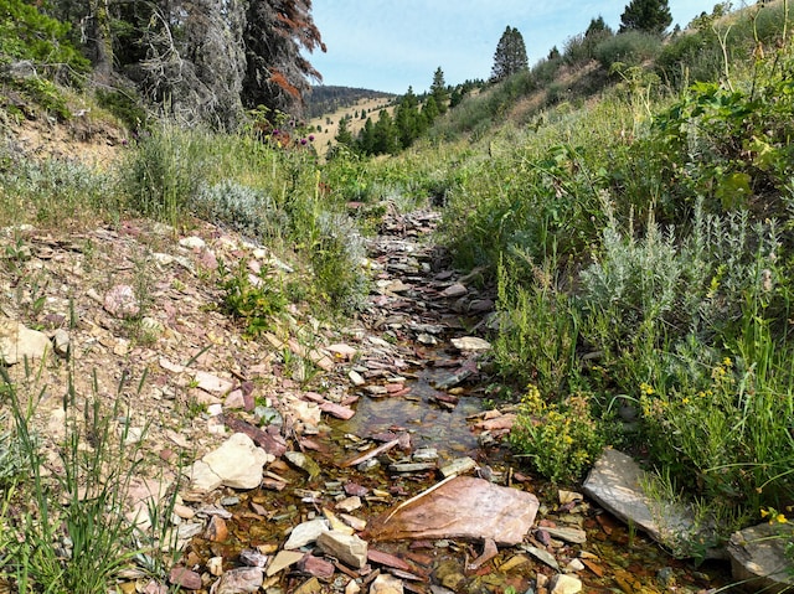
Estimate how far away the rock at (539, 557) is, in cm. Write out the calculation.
Endpoints: (521, 546), (559, 569)
Real size ≈ 19.6 cm
Size in the image = √((559 - 521)² + (569 - 546)²) = 44 px
Focal length ≈ 510 px
Depth = focal length × real size / size in the image = 510 × 19.6 / 44 = 227.2 cm
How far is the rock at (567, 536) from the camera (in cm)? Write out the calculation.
Endpoints: (543, 529), (586, 539)
Real size ≈ 21.1 cm
Size in the image = √((586 - 543)² + (539 - 529)²) = 44 px
Depth = focal length × real size / size in the image = 510 × 21.1 / 44 = 244.6 cm
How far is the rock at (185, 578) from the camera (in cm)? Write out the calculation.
Endpoints: (169, 572), (201, 584)
Real size ≈ 13.9 cm
Size in the image = √((201 - 169)² + (584 - 572)²) = 34 px
Depth = focal length × real size / size in the image = 510 × 13.9 / 34 = 208.5 cm
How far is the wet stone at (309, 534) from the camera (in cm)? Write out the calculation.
Endpoints: (284, 545), (328, 524)
Real size ≈ 22.6 cm
Size in the image = √((328 - 284)² + (545 - 524)²) = 49 px
Depth = focal length × real size / size in the image = 510 × 22.6 / 49 = 235.2 cm
